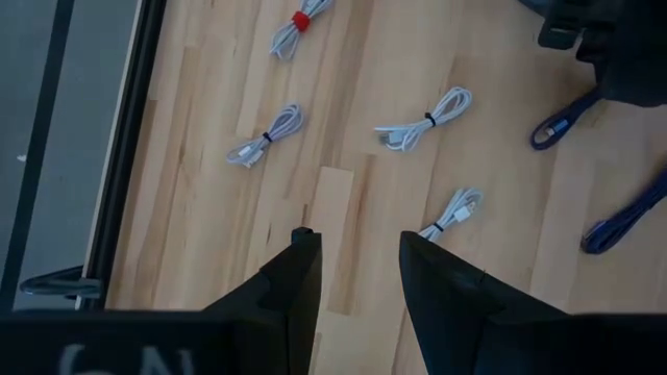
- dist the spot at <164, 90> to the spot at <582, 183>, in metres? Reply in plain English.
- The spot at <164, 90> and the spot at <582, 183> sit about 0.546 metres from each other.
- dist the spot at <549, 121> to the spot at <357, 327>, in metres? Reply in plain English.
- The spot at <549, 121> and the spot at <357, 327> sit about 0.345 metres from each other.
- dist the spot at <562, 235> to the spot at <46, 194>, in metres? Reply in plain English.
- The spot at <562, 235> and the spot at <46, 194> sit about 1.895 metres from each other.
